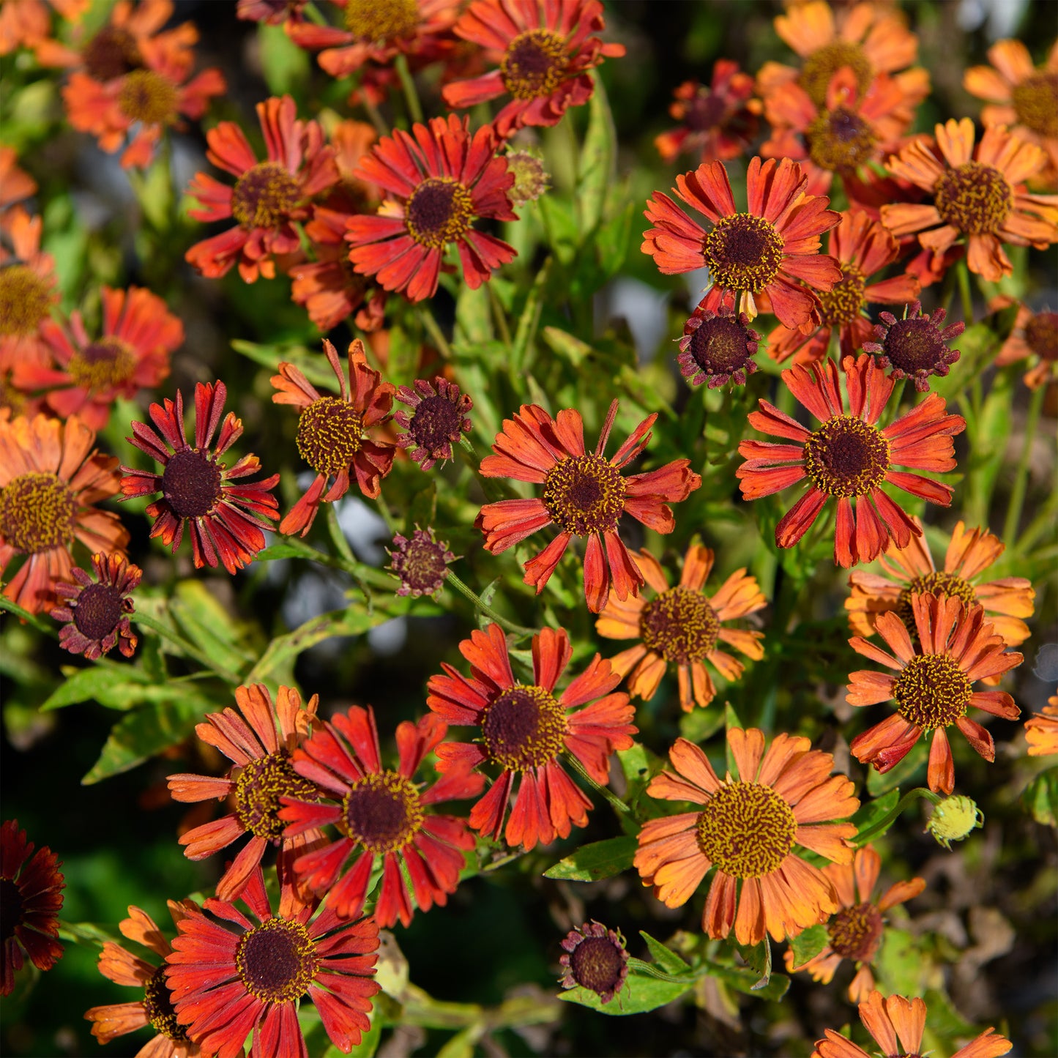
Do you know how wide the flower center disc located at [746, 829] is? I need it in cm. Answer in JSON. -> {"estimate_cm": 2.1}
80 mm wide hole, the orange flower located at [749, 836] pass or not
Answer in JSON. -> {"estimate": true}
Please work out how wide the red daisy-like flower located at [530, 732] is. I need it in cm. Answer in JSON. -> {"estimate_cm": 4.6}
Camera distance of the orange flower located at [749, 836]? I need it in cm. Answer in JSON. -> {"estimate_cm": 32.8}
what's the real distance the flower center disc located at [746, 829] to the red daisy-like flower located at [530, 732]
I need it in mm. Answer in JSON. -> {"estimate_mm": 53}
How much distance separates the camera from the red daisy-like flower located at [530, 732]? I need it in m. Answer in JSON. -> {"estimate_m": 0.317}
